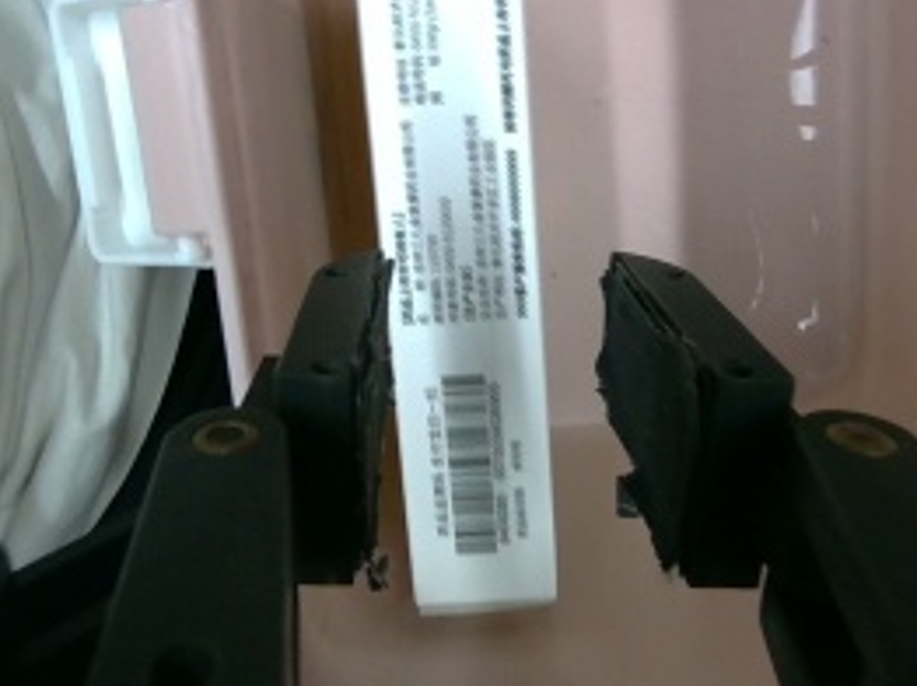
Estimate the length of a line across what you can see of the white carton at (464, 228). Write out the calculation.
Physical span ≈ 2.9 cm
Opposite edges: (378, 234), (538, 224)
Span in the image = √((538 − 378)² + (234 − 224)²) = 160 px
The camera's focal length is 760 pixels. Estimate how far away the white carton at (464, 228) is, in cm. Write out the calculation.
Distance = focal length × physical span / span in the image = 760 × 2.9 / 160 = 13.8 cm
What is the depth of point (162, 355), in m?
0.292
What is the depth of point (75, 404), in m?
0.268
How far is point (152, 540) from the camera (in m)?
0.058
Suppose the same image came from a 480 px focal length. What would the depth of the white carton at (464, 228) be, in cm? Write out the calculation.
Distance = focal length × physical span / span in the image = 480 × 2.9 / 160 = 8.7 cm
